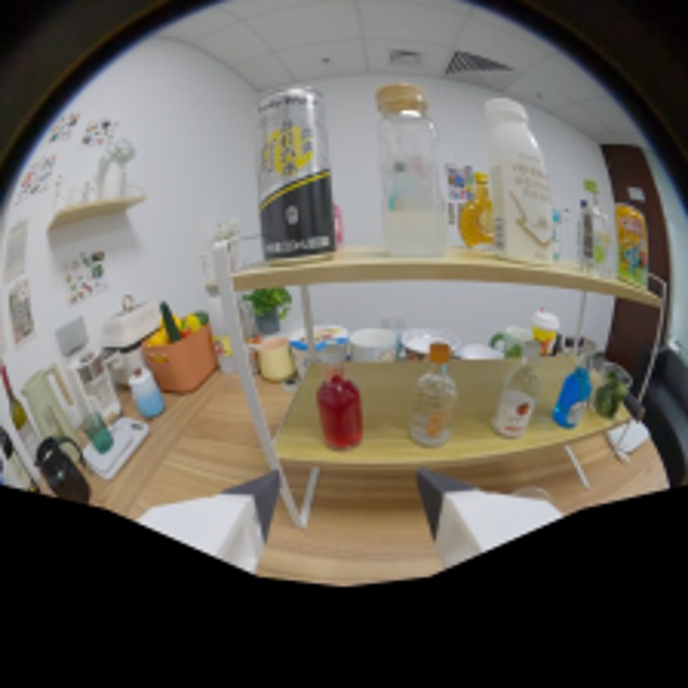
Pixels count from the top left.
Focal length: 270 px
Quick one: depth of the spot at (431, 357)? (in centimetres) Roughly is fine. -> 21 cm
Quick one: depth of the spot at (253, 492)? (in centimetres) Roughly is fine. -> 10 cm
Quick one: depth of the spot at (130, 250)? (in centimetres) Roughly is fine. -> 71 cm
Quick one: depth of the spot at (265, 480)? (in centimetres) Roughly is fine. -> 11 cm
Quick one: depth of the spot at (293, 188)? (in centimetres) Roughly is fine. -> 15 cm
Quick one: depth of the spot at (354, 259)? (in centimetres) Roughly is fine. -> 18 cm
